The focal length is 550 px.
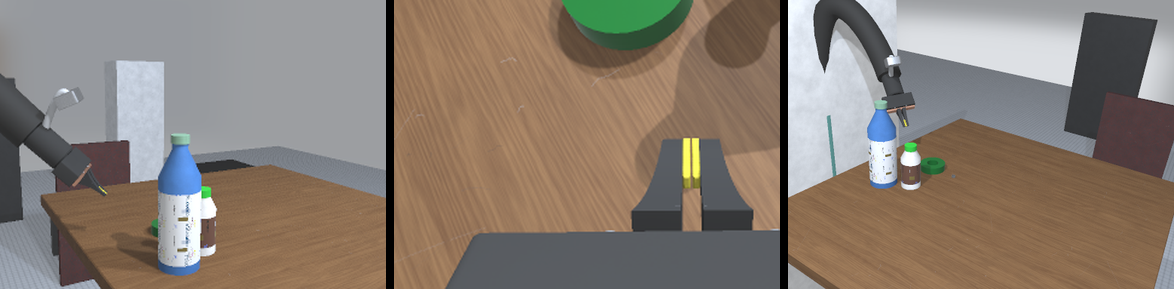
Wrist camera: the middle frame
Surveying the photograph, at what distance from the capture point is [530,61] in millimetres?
304

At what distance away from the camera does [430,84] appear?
1.039 feet

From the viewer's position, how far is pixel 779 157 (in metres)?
0.250

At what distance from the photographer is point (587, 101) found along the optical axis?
0.941 ft

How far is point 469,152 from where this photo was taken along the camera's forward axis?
0.297 metres

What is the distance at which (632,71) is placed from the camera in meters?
0.285

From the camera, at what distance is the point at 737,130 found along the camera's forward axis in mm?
260

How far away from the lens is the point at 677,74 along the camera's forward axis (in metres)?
0.277
